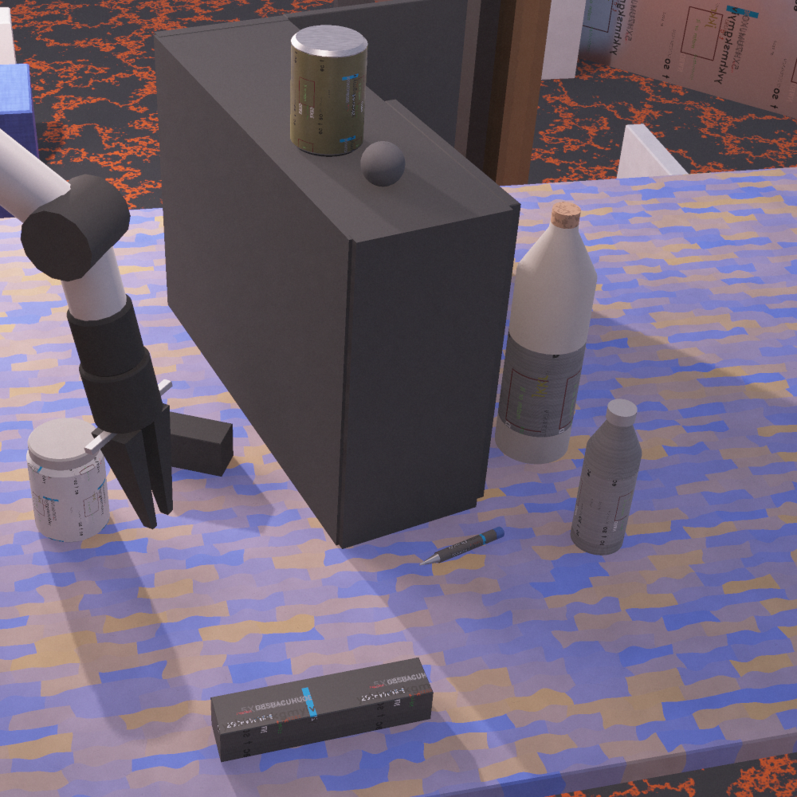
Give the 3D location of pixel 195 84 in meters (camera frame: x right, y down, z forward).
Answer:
(-0.223, -0.346, 1.454)

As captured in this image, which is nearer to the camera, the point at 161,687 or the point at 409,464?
the point at 161,687

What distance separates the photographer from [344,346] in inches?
49.42

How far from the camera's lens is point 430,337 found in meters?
1.292

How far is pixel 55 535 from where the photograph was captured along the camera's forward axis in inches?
54.16

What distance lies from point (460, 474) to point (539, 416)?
0.431 feet

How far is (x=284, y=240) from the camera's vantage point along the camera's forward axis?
132.9 centimetres

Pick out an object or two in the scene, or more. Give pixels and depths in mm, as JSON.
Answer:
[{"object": "jar", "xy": [67, 480], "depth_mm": 1331}, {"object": "box", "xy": [320, 708], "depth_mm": 1180}]

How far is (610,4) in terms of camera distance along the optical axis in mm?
4640

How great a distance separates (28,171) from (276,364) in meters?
0.498

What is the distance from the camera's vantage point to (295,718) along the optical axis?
3.837 ft

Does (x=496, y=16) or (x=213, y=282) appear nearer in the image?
(x=213, y=282)

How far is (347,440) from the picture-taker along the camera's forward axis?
1316 millimetres

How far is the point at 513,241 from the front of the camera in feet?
4.217

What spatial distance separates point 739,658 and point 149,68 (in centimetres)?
367.2

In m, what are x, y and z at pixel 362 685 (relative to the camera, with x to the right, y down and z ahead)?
(-0.033, 0.261, 1.205)

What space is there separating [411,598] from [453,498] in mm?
142

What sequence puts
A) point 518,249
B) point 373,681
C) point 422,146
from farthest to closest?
point 518,249, point 422,146, point 373,681
